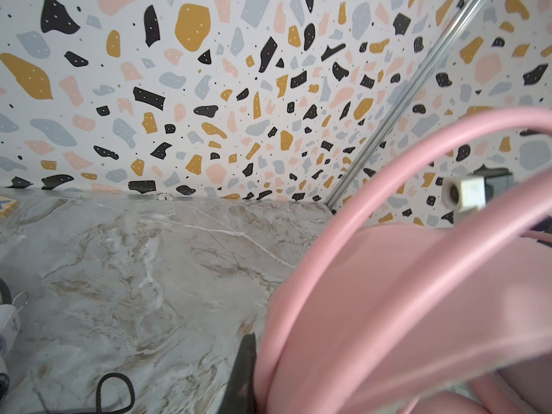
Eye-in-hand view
Prompt: I'd like the distance from the camera to point [248, 362]. (Unit: centimeters) Round it.
Response: 7 cm.

Prompt: camera distance: point [60, 198] less than point [417, 58]? Reply YES or NO.
Response: YES.

Prompt: What's the depth of point [368, 114] in this frame, in centimeters? Round it.
Response: 73 cm.

Prompt: Range to point [113, 165], in centimeters? Round it.
Response: 48 cm.

Prompt: Point [192, 134] — depth, in centimeters? Round it.
Response: 52 cm.

Prompt: How far does the camera sit from point [245, 229], in centimeters? Round it.
Response: 60 cm.

